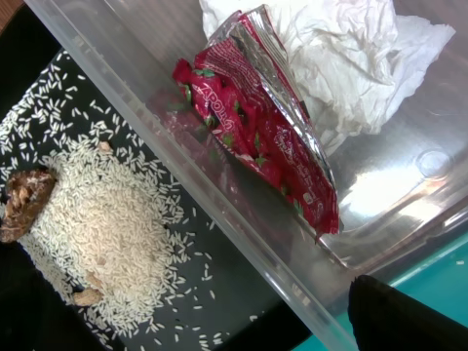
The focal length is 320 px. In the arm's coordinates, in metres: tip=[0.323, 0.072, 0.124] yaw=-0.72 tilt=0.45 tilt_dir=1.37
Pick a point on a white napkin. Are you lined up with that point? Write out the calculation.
White napkin: at (362, 50)
Going straight down, the gripper lands at: (241, 212)
Error right in the picture ≈ 0.064 m
Error up in the picture ≈ 0.095 m
Picture right, in the arm's axes = (cos(yaw), sin(yaw)) = (cos(-0.72), sin(-0.72)) = (0.752, -0.659)
Picture up, in the arm's axes = (-sin(yaw), cos(yaw)) = (0.659, 0.752)
Move = error right × picture right + error up × picture up = 0.064 × (0.752, -0.659) + 0.095 × (0.659, 0.752) = (0.111, 0.029) m
Target = tip + move = (0.323, 0.072) + (0.111, 0.029) = (0.434, 0.101) m
Length of the move = √(0.111² + 0.029²) = 0.115 m
Lined up (within 0.02 m)? 0.115 ≥ 0.02, so no
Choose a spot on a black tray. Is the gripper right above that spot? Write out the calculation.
Black tray: at (24, 50)
Going straight down, the gripper lands at: (241, 212)
Error right in the picture ≈ -0.156 m
Error up in the picture ≈ 0.114 m
Picture right, in the arm's axes = (cos(yaw), sin(yaw)) = (cos(-0.72), sin(-0.72)) = (0.752, -0.659)
Picture up, in the arm's axes = (-sin(yaw), cos(yaw)) = (0.659, 0.752)
Move = error right × picture right + error up × picture up = -0.156 × (0.752, -0.659) + 0.114 × (0.659, 0.752) = (-0.042, 0.189) m
Target = tip + move = (0.323, 0.072) + (-0.042, 0.189) = (0.281, 0.261) m
Length of the move = √((-0.042)² + 0.189²) = 0.194 m
Lined up (within 0.02 m)? 0.194 ≥ 0.02, so no
